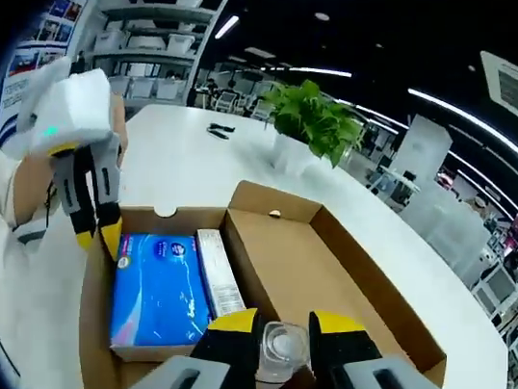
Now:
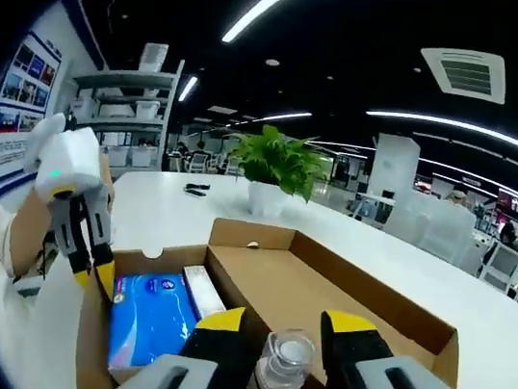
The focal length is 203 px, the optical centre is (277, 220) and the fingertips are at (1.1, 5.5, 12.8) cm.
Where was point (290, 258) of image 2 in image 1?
[309, 232]
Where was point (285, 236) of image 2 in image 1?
[309, 209]
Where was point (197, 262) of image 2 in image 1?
[213, 225]
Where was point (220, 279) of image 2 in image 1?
[235, 249]
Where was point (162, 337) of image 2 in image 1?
[168, 314]
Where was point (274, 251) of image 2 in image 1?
[295, 223]
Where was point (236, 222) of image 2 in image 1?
[261, 188]
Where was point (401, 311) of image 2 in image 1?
[397, 311]
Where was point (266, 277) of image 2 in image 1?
[283, 256]
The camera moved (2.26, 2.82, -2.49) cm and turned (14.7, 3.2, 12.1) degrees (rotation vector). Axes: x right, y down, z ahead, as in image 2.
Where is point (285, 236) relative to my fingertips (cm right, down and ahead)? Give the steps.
Match in image 1: (309, 209)
Lens distortion: small
Corrected for the turn = (309, 209) rotated by (-14.7, -3.2, -12.1) degrees = (300, 256)
Shift in y = 256 - 236 = 20 px
Pixels from centre = 256 - 220 = 36 px
Depth = (focal length * move down - pixels from centre * move ahead) / shift = (203 * 2.82 - 36 * (-2.49)) / 20 = (572.46 - (-89.64)) / 20 = 662.1 / 20 = 33.1 cm
Right of the camera = (x - centre x) * depth / focal length = (285 - 277) * 33.1 / 203 = 1.3 cm
Down from the camera = (y - centre y) * depth / focal length = (236 - 220) * 33.1 / 203 = 2.6 cm
Offset = (right, down, depth) - fingertips = (1.3, 2.6, 33.1) - (1.1, 5.5, 12.8) = (0.2, -2.9, 20.3) cm
Between the fingers? no
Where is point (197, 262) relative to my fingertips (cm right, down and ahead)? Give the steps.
Match in image 1: (213, 225)
Lens distortion: too large to triangulate
Depth ≈ 25.2 cm
Right of the camera ≈ -10.6 cm
Down from the camera ≈ 5.6 cm
Offset = (right, down, depth) - fingertips = (-10.6, 5.6, 25.2) - (1.1, 5.5, 12.8) = (-11.7, 0.1, 12.4) cm
Between the fingers? no
